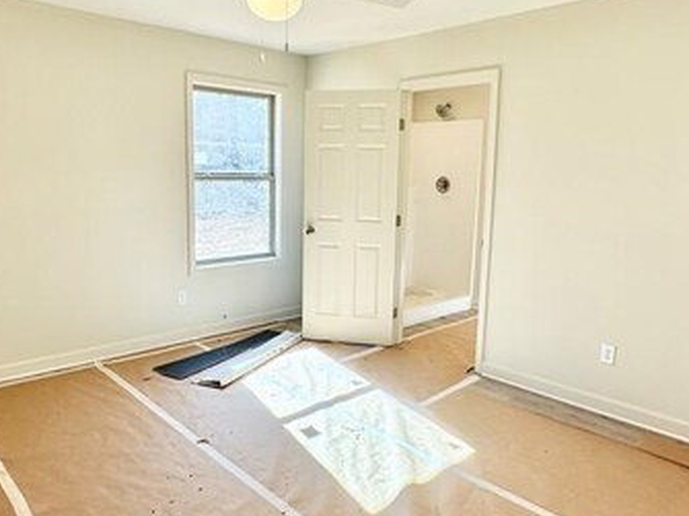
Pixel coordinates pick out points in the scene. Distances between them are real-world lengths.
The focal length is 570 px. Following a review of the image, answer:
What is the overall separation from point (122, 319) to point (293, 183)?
1935 millimetres

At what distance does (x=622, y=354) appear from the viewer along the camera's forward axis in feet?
11.0

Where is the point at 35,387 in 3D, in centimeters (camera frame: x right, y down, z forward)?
(-199, 84, 359)

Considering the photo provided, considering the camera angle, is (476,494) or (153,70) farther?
(153,70)

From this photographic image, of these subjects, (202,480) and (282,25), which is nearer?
(202,480)

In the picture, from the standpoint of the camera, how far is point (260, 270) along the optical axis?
511cm

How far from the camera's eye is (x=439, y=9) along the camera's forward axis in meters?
3.63

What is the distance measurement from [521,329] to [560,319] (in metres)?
0.29

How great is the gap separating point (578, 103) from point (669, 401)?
1.79m

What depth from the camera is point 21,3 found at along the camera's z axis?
3.47 meters

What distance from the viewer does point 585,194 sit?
345 cm

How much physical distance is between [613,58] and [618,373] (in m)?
1.82

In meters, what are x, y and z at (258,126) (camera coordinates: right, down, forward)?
(-0.77, -1.17, 5.05)

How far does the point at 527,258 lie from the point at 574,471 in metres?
1.42

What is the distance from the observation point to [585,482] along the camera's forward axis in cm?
270

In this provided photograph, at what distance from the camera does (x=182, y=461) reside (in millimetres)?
2777

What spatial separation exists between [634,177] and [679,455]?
151cm

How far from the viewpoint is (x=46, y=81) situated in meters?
3.63

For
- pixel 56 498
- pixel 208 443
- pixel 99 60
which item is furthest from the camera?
pixel 99 60

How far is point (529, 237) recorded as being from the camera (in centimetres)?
373

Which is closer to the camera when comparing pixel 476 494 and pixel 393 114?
pixel 476 494

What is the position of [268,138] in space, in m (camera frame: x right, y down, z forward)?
(-0.69, -1.07, 5.12)

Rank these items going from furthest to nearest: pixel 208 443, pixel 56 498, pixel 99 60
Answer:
pixel 99 60 → pixel 208 443 → pixel 56 498
